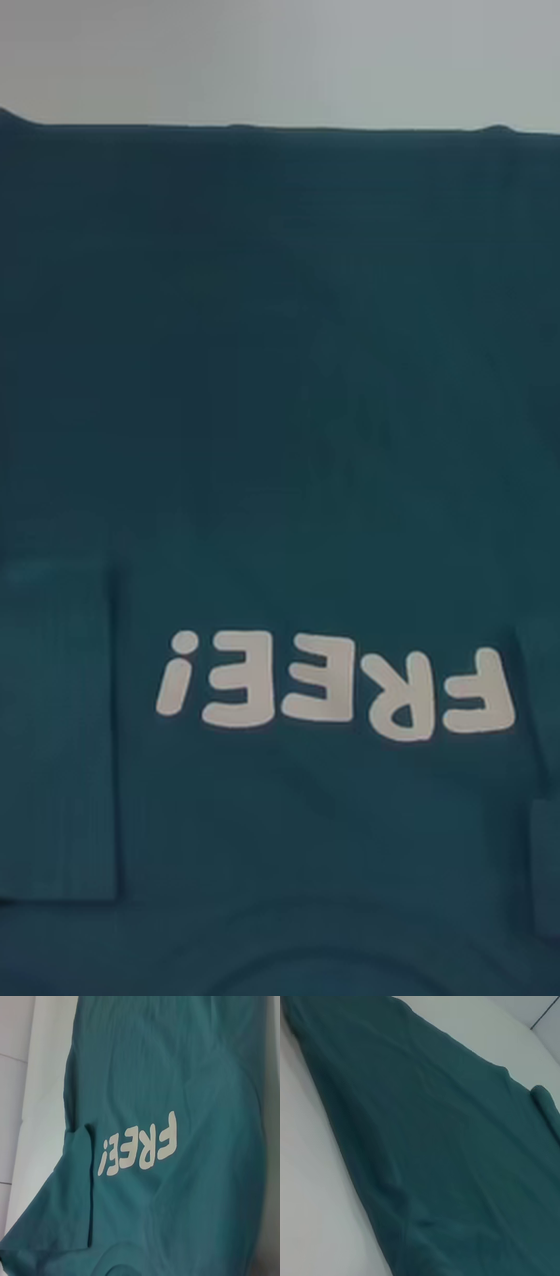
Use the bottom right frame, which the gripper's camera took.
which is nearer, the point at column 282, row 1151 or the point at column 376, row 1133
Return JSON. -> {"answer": "point at column 282, row 1151"}
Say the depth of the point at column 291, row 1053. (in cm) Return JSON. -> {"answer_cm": 45.0}
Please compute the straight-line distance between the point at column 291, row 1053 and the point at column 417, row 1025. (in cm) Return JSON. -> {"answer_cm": 30.3}
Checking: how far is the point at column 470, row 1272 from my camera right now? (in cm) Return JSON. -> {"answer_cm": 37.1}
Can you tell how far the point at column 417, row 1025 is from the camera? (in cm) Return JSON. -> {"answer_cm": 72.8}
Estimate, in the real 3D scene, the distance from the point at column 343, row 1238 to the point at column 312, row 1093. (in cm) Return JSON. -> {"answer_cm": 13.9}
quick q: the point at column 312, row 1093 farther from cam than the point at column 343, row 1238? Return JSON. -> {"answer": true}
